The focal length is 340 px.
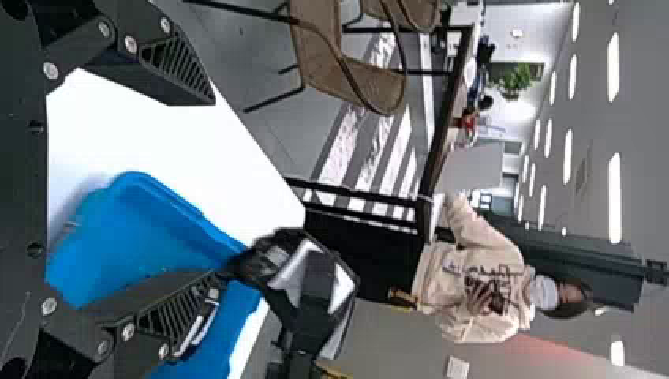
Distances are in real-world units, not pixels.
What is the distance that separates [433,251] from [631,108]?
14.847ft

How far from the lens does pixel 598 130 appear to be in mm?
5275

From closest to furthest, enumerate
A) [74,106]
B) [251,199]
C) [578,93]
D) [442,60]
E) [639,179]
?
[74,106]
[251,199]
[639,179]
[442,60]
[578,93]

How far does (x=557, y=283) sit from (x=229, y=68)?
1.758 m

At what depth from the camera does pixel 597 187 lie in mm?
4846

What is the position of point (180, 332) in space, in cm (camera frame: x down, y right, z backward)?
(6.1, -6.6, -14.4)

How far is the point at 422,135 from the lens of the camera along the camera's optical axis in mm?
6007

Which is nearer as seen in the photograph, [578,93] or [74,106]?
[74,106]

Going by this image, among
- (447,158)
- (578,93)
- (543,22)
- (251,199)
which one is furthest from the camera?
(543,22)

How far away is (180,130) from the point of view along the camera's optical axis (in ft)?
1.506

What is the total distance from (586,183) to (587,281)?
15.131 feet

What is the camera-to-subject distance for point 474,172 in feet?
4.408

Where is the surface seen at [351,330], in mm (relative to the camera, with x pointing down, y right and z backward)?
(997, 113, -2377)

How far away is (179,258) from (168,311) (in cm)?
38.6

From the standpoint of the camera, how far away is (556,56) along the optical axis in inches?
350.23

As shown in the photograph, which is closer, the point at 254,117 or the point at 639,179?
the point at 254,117

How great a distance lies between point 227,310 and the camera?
546 mm

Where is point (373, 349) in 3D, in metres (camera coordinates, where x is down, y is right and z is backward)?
(1.085, 0.256, -2.281)

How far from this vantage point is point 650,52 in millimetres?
4124

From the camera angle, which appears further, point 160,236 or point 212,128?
point 212,128

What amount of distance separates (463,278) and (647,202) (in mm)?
3394

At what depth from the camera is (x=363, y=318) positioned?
239.4 centimetres

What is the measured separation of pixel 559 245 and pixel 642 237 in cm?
268.1
